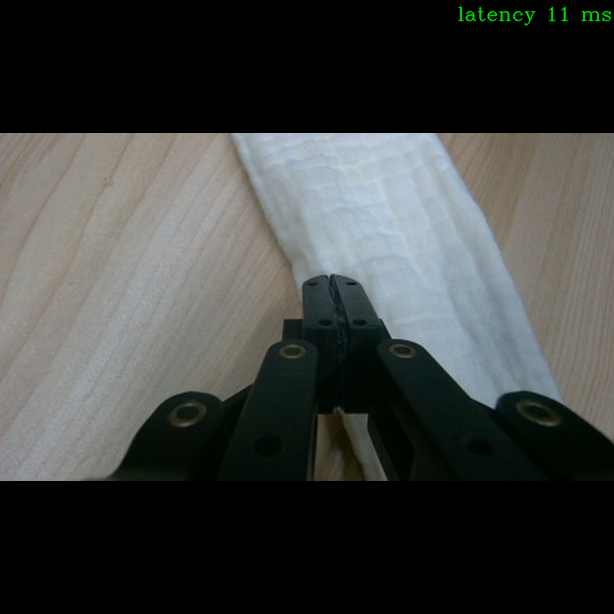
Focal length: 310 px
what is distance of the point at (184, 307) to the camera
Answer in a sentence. The camera sees the point at (184, 307) at a depth of 4.3 in.
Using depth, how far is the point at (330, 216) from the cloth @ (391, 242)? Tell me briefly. Straight-line distance, the point at (330, 216) to the cloth @ (391, 242): 0.9 in.
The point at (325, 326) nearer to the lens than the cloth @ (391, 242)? Yes
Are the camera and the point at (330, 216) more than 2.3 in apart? Yes
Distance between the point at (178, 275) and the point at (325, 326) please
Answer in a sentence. As the crow flies, the point at (178, 275) to the point at (325, 326) is 2.4 in.
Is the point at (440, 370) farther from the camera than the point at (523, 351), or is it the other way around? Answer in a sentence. Measured from the camera, the farther of the point at (440, 370) and the point at (523, 351) is the point at (523, 351).
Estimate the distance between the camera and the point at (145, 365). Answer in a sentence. The point at (145, 365) is at a depth of 4.0 in.
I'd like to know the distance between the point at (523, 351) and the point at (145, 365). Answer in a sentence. As the crow flies, the point at (523, 351) to the point at (145, 365) is 5.0 in.
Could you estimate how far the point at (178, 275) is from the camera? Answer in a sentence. Looking through the camera, the point at (178, 275) is about 4.4 in away.
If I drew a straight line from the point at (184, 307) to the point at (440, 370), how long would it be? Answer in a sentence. The straight-line distance between the point at (184, 307) and the point at (440, 370) is 3.3 in.
